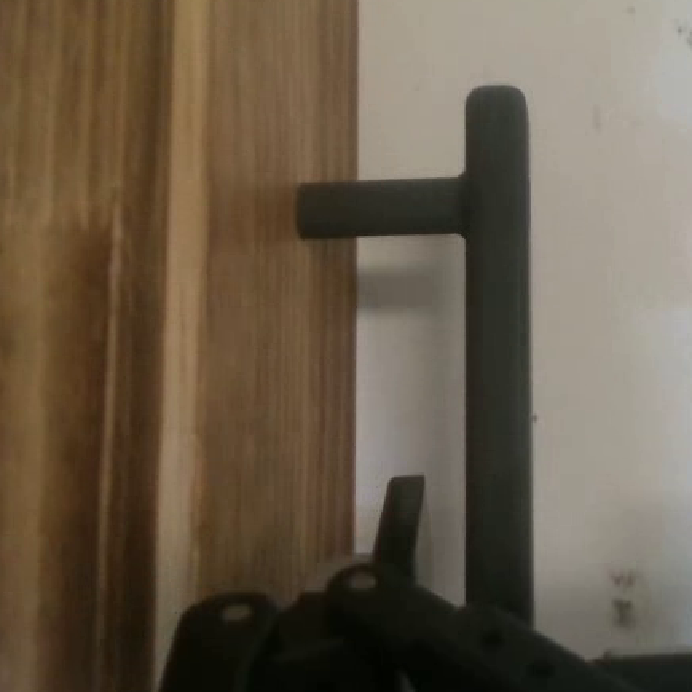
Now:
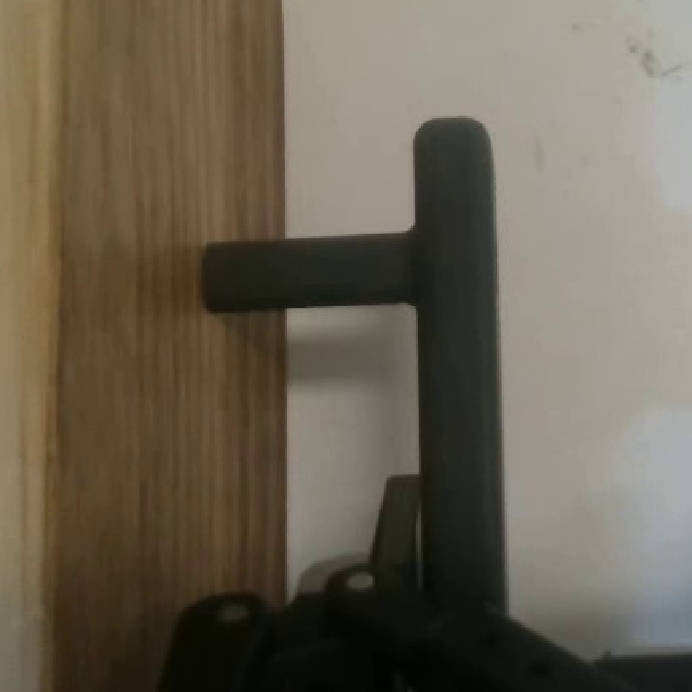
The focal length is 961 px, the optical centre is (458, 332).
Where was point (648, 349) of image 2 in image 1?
[687, 287]
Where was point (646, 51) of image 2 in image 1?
[691, 31]
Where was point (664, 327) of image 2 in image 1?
out of view
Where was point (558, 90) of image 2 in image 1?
[615, 64]
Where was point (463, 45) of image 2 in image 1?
[533, 26]
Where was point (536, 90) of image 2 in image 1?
[595, 64]
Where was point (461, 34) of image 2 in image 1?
[532, 16]
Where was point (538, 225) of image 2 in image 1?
[595, 180]
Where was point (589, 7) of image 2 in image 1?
out of view
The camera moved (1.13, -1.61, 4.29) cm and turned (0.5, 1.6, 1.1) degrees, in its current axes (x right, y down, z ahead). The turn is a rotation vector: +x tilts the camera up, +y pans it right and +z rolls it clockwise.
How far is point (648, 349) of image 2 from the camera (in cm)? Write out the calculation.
Match in image 1: (687, 287)
Lens distortion: small
Without the rotation = (687, 287) rotated by (-0.5, -1.6, -1.1) degrees = (658, 292)
Parallax in y = 292 − 349 = -57 px
Pixels from centre = 292 − 332 = -40 px
Depth = (focal length × move down − pixels from centre × move ahead) ÷ parallax = (961 × (-1.61) − (-40) × 4.29) ÷ (-57) = (-1547.21 − (-171.6)) ÷ (-57) = -1375.61 ÷ (-57) = 24.1 cm
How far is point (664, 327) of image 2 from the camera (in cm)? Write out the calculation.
Match in image 1: out of view, so can't triangulate
Estimated depth ≈ 23.4 cm
